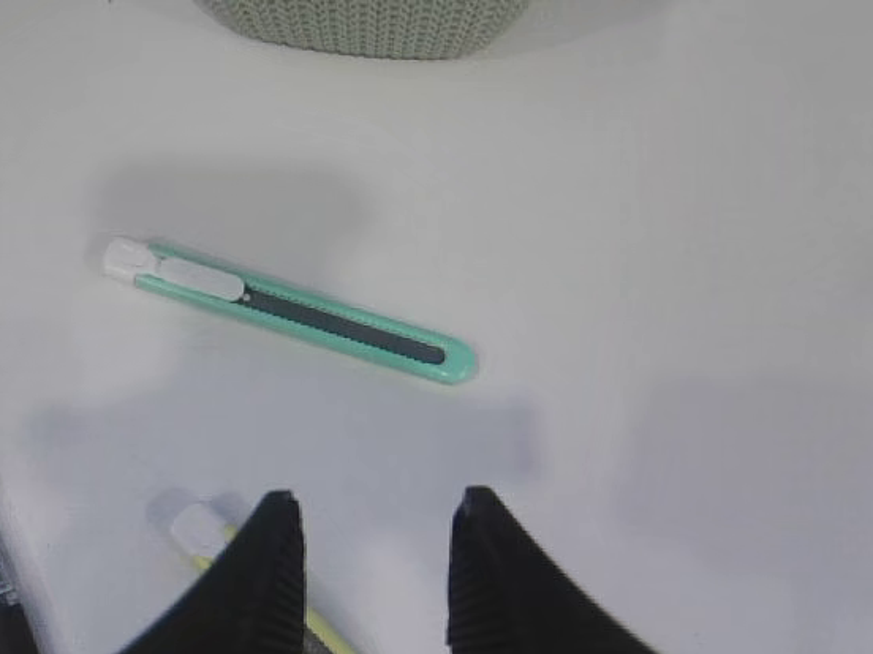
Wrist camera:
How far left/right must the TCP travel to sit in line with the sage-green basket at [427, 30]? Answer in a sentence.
The side offset from the fingertips to the sage-green basket works out to 23 millimetres to the right.
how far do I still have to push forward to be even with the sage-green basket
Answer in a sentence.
Looking down the gripper's axis, the fingertips are behind the sage-green basket by 192 millimetres.
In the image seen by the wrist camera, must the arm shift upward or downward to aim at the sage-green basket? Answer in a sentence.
In the wrist camera image, pointing straight at the sage-green basket requires the gripper to move up.
